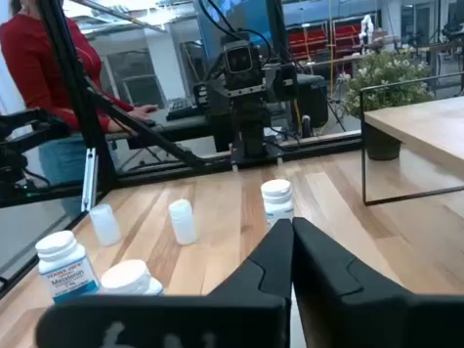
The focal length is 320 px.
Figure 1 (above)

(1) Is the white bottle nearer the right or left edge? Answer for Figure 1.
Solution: left
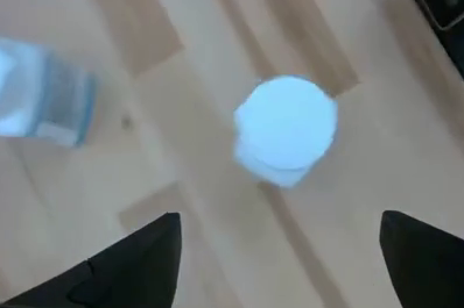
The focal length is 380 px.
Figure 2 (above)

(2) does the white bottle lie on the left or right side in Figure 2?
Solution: left
